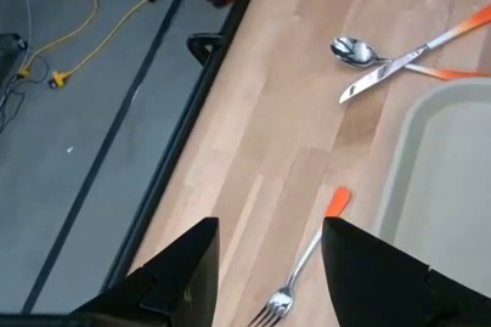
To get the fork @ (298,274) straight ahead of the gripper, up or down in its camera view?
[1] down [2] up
[1]

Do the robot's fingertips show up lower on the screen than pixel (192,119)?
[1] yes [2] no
[1]

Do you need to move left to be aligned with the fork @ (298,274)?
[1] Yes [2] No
[2]

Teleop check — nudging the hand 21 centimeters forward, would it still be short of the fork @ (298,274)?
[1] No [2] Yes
[2]

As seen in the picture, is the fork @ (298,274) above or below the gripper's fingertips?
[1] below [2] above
[1]

